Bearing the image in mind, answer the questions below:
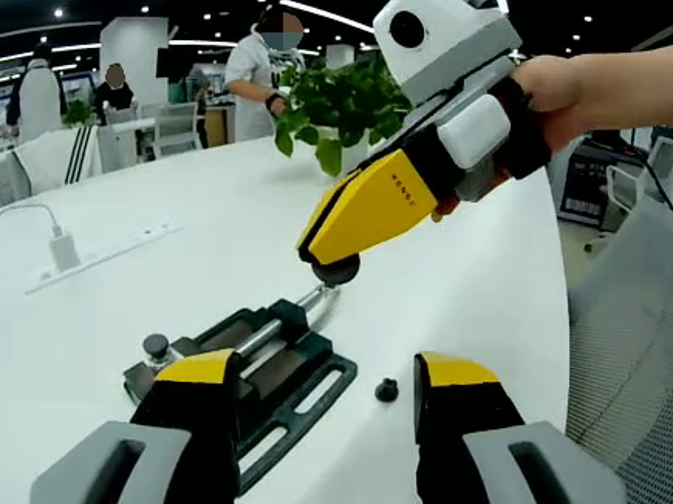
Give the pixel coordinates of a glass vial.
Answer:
(157, 357)

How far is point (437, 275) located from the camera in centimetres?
39.9

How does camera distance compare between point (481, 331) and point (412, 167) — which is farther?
point (481, 331)

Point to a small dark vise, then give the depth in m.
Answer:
(280,390), 0.218 m

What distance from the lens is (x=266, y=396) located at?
0.21 metres

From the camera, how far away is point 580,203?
2.27 meters

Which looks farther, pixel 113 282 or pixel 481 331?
pixel 113 282

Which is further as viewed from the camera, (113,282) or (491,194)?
(491,194)

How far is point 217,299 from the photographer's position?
0.34 m

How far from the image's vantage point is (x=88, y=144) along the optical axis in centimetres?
84.3

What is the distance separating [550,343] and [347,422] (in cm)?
21.9

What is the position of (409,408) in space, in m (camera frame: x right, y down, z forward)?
(0.056, 0.121, 0.227)

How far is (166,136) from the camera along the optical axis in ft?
9.41

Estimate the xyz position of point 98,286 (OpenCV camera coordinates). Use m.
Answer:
(-0.301, 0.053, 0.336)

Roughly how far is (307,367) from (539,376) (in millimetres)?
207

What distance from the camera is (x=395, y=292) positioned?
1.202 ft

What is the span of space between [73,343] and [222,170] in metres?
0.70

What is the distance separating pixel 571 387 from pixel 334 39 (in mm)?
6314

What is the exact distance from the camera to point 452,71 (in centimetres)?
15.3
